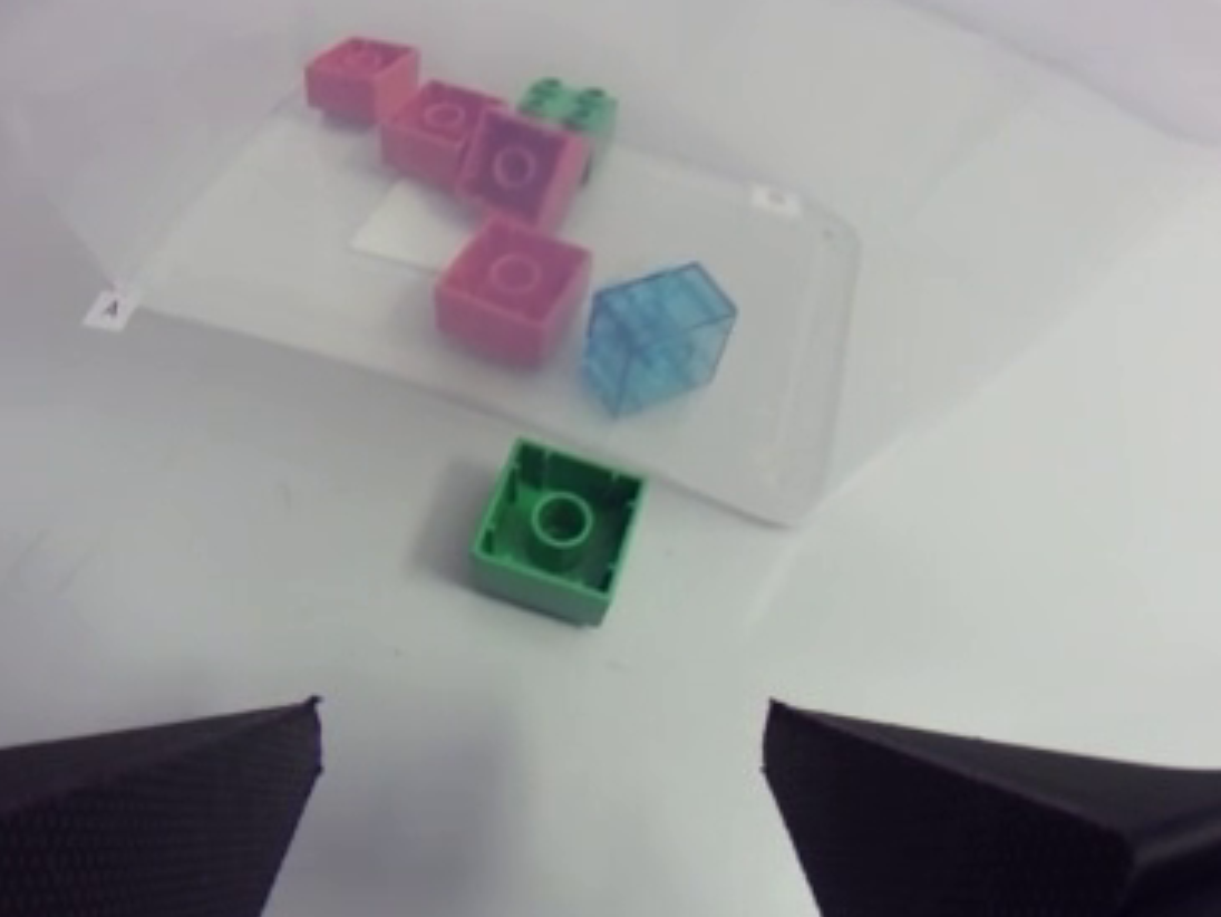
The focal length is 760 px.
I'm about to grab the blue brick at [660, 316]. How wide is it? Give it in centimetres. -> 4.0
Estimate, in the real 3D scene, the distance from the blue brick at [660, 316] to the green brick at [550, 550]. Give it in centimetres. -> 6.6
